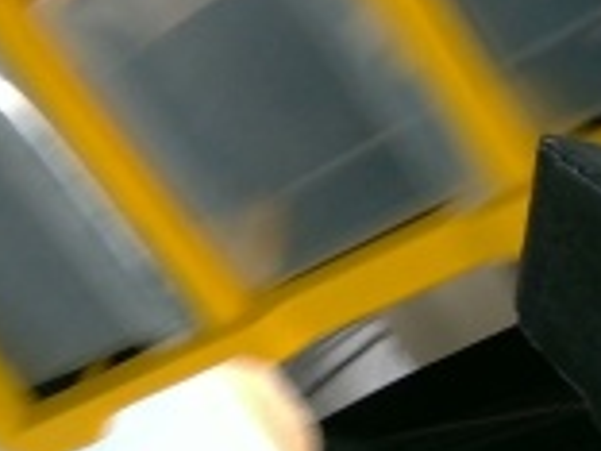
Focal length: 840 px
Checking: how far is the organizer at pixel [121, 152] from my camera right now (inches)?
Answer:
9.4 in
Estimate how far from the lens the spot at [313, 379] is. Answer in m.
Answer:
1.788 m
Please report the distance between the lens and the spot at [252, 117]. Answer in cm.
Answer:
23.3 cm
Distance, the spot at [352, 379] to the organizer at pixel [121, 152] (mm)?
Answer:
1571 mm
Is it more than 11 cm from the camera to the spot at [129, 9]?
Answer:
yes
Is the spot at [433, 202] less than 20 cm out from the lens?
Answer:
no
